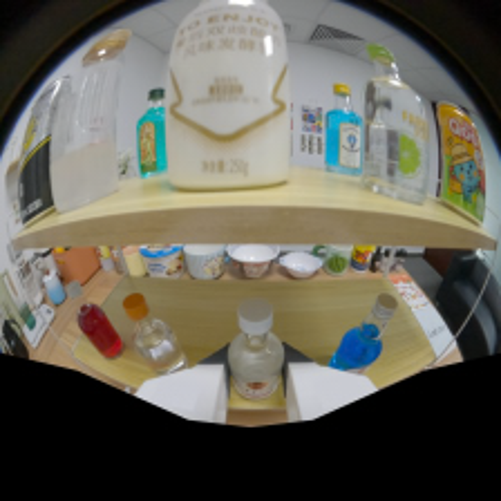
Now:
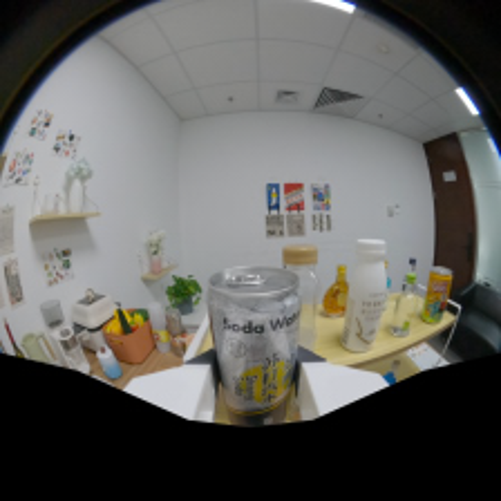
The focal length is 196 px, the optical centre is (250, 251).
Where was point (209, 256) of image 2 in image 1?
hidden
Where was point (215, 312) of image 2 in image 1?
moved
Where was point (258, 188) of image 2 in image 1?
hidden
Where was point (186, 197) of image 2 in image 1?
hidden
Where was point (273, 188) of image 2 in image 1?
hidden
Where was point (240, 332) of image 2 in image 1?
moved
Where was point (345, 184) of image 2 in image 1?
hidden
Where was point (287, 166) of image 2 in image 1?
hidden
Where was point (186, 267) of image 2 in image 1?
hidden
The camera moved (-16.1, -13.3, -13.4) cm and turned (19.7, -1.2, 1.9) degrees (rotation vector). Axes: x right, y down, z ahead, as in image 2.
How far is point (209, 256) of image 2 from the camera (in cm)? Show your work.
Match in image 1: hidden, so can't triangulate
Estimated depth ≈ 207.5 cm
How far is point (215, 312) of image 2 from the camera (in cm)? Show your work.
Match in image 1: it moved, so can't triangulate
Estimated depth ≈ 8.8 cm
